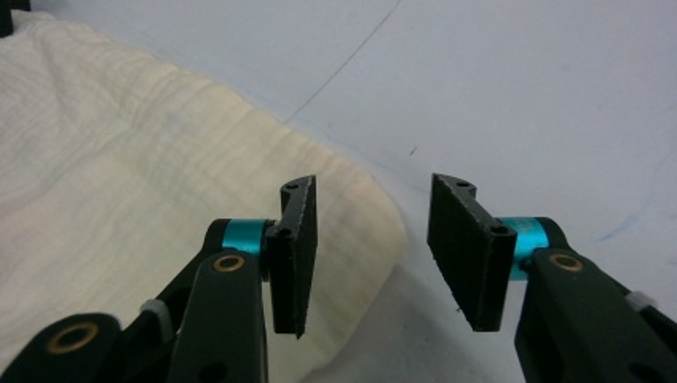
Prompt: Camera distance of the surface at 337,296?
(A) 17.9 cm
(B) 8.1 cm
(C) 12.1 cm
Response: (C)

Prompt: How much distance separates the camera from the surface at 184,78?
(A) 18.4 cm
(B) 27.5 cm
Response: (A)

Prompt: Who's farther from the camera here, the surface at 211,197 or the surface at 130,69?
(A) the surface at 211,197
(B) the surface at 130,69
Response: (B)

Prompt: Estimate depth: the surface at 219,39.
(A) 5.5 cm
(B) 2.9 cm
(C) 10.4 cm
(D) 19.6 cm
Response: (D)

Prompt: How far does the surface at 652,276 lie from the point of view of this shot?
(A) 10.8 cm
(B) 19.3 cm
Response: (A)

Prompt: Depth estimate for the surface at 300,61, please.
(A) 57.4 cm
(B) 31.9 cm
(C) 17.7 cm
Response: (C)

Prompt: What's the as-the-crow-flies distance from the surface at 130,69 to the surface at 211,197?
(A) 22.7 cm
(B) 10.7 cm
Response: (B)

